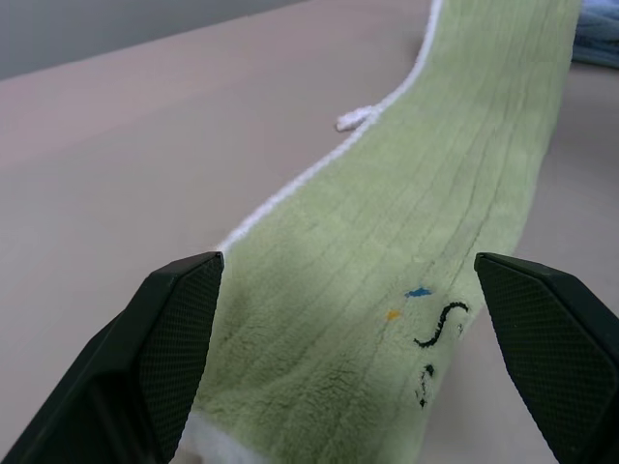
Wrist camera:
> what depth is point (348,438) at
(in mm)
108 millimeters from the camera.
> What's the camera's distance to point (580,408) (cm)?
Around 6.5 centimeters.
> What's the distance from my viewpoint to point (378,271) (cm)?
I'd estimate 16.3 centimeters.
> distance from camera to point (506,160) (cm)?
Approximately 23.4 centimeters.
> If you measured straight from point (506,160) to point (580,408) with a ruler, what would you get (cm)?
It's about 19.9 centimeters.
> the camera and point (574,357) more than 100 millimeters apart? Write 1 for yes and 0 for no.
0
